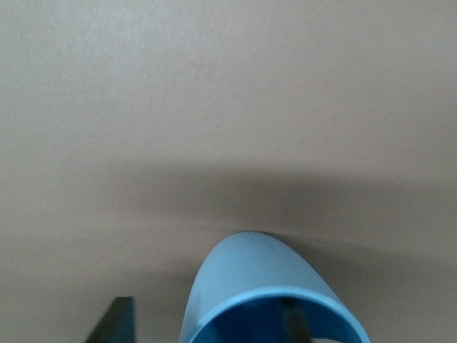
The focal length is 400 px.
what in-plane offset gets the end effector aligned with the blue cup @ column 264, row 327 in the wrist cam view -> 3.0 centimetres right; 3.9 centimetres down
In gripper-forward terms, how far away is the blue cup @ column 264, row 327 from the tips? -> 6.7 centimetres
